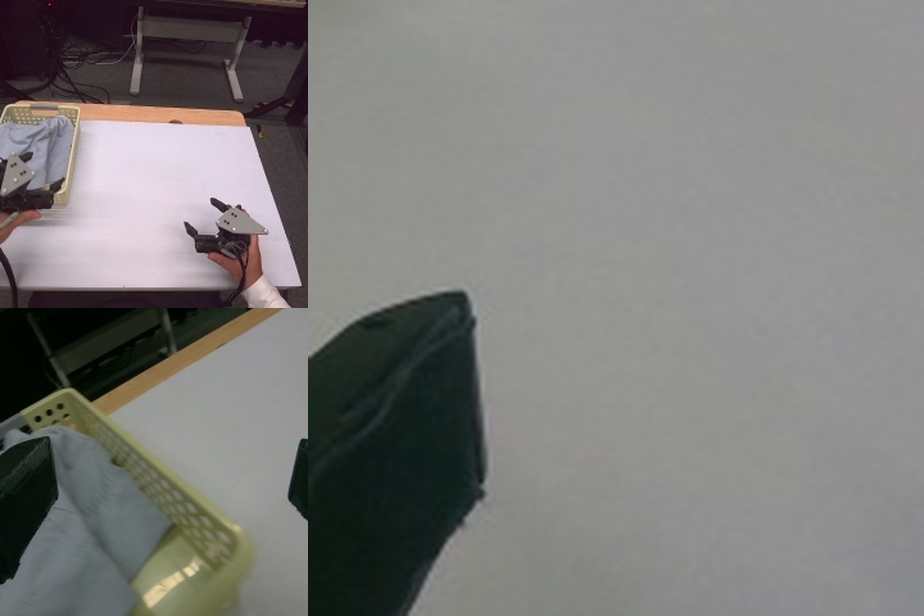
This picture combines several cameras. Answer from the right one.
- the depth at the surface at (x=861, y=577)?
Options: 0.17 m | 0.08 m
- 0.17 m
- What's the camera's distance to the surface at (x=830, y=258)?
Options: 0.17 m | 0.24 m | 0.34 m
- 0.24 m
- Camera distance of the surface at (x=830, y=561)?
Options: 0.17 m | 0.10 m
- 0.17 m
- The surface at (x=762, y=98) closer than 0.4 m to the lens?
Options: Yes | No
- Yes
